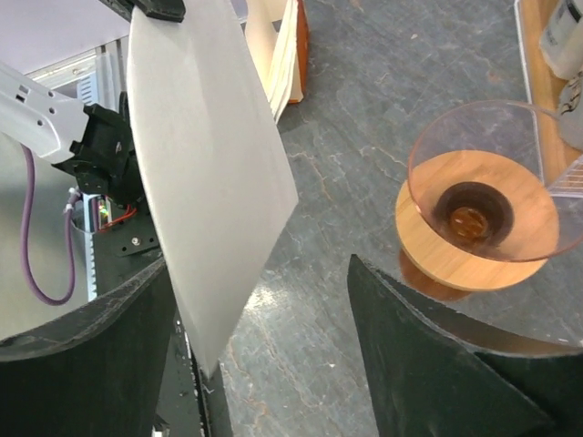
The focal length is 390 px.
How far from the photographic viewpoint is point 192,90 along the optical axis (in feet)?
0.392

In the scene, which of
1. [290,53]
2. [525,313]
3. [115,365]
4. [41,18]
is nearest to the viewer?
[115,365]

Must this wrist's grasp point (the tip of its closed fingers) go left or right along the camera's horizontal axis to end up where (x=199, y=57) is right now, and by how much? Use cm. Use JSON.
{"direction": "left", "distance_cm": 1.9}

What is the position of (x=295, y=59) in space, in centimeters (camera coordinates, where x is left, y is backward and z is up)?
(-0.5, -51.0, 20.6)

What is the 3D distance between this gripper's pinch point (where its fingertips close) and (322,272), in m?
0.327

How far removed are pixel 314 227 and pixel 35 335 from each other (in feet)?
1.388

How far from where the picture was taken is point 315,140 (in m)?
0.537

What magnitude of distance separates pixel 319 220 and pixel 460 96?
25.0 cm

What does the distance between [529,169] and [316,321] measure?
258 millimetres

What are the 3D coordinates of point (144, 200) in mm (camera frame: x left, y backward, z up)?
(205, -535, 25)

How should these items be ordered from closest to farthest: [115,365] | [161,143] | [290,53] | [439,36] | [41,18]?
[115,365] < [161,143] < [290,53] < [439,36] < [41,18]

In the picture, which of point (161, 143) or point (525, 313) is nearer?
point (161, 143)

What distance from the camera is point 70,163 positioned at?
422 mm

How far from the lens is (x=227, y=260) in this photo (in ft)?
0.376

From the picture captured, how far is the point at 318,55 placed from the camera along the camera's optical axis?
59.1 cm

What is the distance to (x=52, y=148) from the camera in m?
0.396

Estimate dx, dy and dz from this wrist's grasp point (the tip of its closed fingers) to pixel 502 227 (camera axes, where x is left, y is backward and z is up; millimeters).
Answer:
(-176, -167, 11)

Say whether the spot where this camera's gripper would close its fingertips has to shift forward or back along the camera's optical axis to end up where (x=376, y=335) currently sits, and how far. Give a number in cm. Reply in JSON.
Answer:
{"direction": "back", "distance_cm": 3.5}

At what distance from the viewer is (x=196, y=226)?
4.22 inches

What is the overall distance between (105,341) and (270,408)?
0.389 metres

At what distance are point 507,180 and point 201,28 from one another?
0.287 m

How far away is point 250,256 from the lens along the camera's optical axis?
125 millimetres

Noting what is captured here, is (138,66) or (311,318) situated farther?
(311,318)

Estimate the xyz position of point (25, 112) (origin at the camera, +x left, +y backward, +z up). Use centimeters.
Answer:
(26.2, -36.7, 10.4)

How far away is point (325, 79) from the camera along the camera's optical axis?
57.2cm

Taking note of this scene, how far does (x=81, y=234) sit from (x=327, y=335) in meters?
0.370

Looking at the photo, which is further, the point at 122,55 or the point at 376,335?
the point at 122,55
